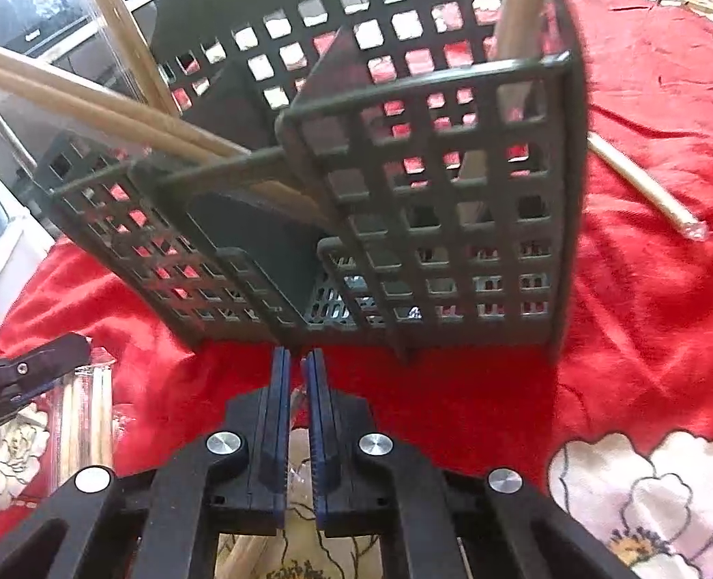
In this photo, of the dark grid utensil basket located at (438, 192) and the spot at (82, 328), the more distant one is the spot at (82, 328).
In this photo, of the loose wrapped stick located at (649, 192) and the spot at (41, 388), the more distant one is the spot at (41, 388).
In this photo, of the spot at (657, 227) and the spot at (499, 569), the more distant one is the spot at (657, 227).
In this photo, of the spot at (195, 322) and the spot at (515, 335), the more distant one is the spot at (195, 322).
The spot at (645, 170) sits 16 cm from the camera.
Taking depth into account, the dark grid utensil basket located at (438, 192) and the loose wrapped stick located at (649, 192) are 12 cm apart.
